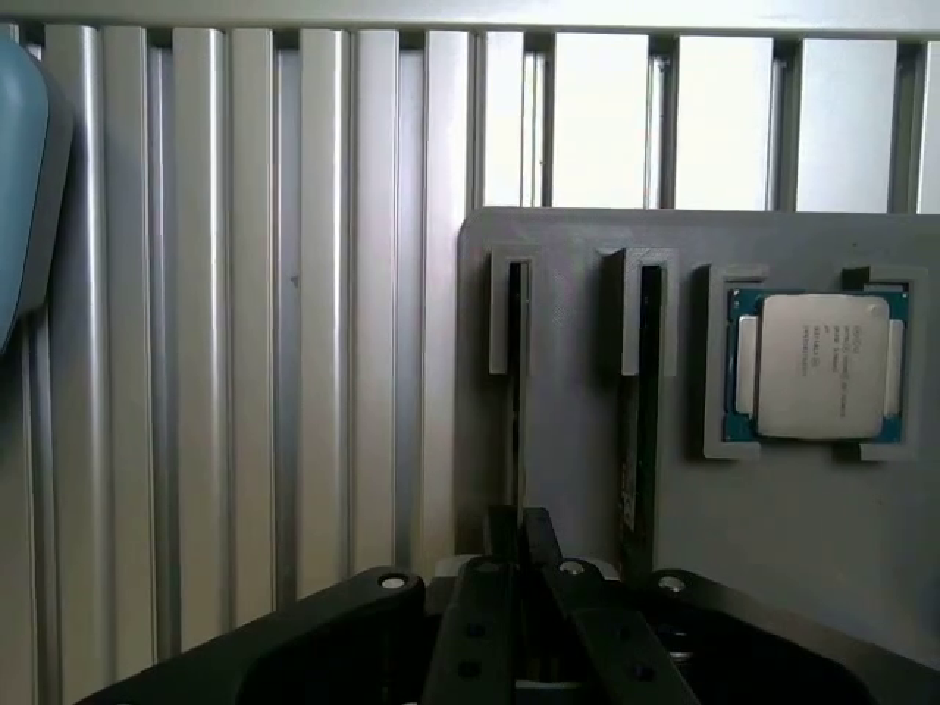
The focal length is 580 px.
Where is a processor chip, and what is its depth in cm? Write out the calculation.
Position in the image: (824, 341)
Edges: (820, 438), (825, 294)
Size in the image = √((825 - 820)² + (438 - 294)²) = 144 px
Physical size ≈ 4.2 cm
Distance = focal length × physical size / size in the image = 580 × 4.2 / 144 = 16.9 cm
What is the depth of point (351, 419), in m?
0.189
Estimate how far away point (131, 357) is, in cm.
18.7
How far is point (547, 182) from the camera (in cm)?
18.6
